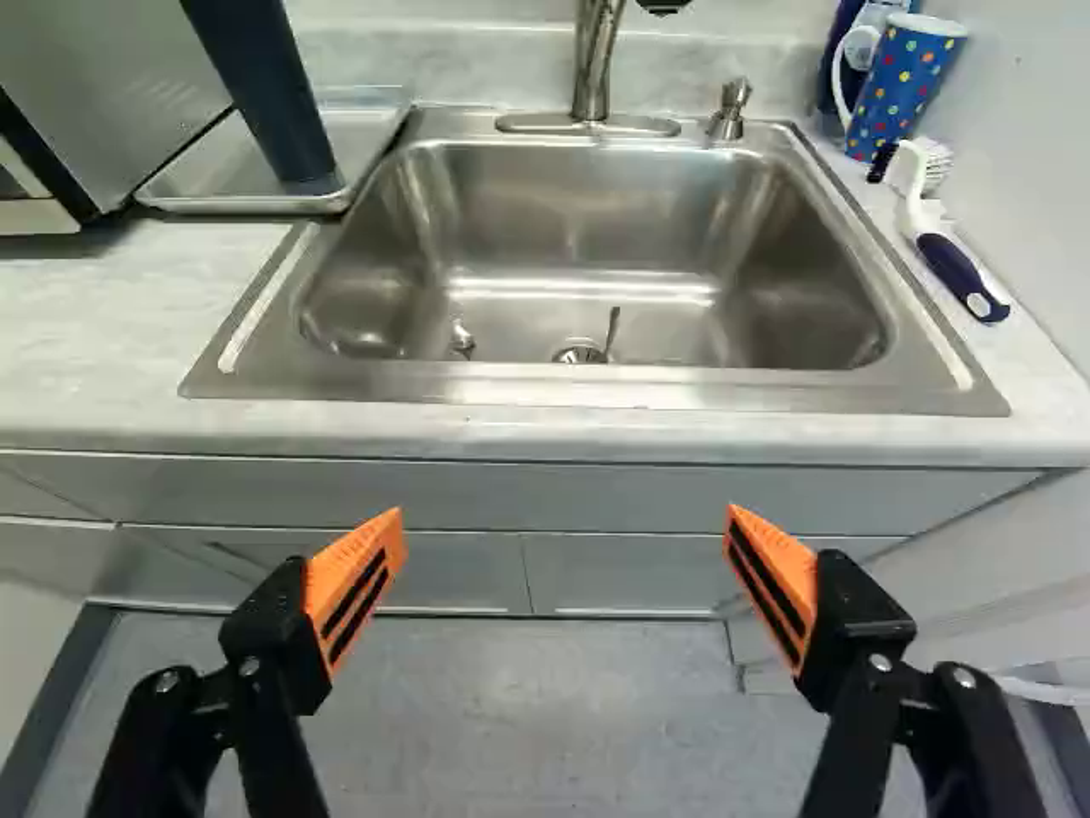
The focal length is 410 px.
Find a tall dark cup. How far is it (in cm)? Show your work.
Location: (261, 84)
Endpoints: (234, 107), (304, 72)
Span in the image = sqrt((304 - 234)^2 + (107 - 72)^2) = 78 px
Actual span: about 8.0 cm
Depth = focal length * actual span / span in the image = 410 * 8.0 / 78 = 42.1 cm
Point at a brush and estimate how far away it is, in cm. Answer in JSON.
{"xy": [954, 258], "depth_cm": 37.8}
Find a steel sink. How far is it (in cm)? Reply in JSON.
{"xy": [588, 258], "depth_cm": 66.7}
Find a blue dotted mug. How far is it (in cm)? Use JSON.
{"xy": [905, 84], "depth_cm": 45.5}
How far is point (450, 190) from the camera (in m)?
0.590
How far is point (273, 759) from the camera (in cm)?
8.4
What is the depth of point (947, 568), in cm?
43.2
